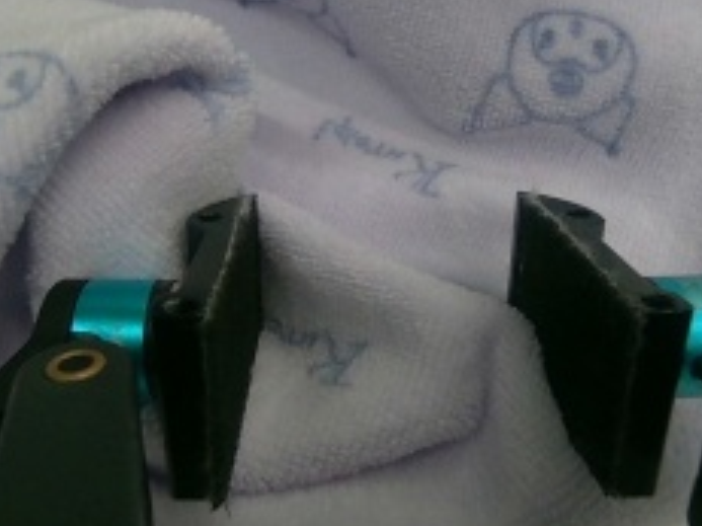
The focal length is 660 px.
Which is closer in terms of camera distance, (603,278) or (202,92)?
(603,278)

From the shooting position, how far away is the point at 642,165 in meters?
0.115

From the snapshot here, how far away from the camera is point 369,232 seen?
0.373 feet

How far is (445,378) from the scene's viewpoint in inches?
3.76

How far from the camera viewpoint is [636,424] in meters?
0.075

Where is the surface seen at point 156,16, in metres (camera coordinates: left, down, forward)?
(0.028, -0.036, 0.092)

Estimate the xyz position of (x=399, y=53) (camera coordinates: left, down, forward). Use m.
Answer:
(-0.009, -0.041, 0.126)

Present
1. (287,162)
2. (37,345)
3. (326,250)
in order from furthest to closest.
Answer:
(287,162) > (326,250) > (37,345)

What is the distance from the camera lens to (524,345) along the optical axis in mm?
95

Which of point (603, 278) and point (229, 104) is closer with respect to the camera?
point (603, 278)

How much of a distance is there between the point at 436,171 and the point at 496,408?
0.046m

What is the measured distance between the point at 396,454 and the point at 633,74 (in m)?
0.074

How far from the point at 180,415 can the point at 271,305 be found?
31mm

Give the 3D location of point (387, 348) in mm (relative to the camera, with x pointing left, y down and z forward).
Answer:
(-5, 12, 97)

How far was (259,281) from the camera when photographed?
99mm

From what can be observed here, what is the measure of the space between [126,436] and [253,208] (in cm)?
4.5

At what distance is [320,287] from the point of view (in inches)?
3.85

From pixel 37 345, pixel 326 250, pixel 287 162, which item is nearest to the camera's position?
pixel 37 345

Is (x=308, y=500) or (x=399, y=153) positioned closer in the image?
(x=308, y=500)

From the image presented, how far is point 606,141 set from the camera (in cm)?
11.7

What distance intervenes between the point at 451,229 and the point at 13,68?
0.072 metres

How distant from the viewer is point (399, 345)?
0.318 feet

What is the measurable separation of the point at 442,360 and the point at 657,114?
0.189ft
